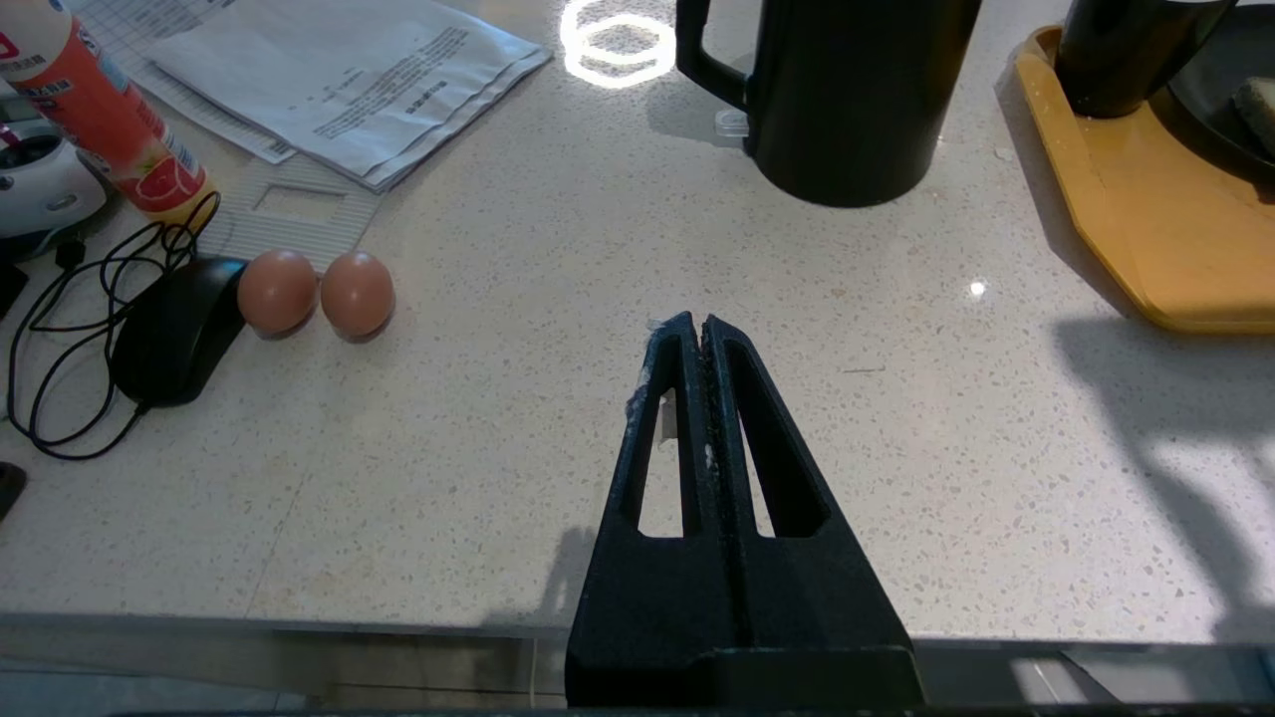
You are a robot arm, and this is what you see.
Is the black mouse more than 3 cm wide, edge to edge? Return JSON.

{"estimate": true}

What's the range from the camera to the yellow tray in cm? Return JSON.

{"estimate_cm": 43}

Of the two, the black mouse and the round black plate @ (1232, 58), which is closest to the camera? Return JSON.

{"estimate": "black mouse"}

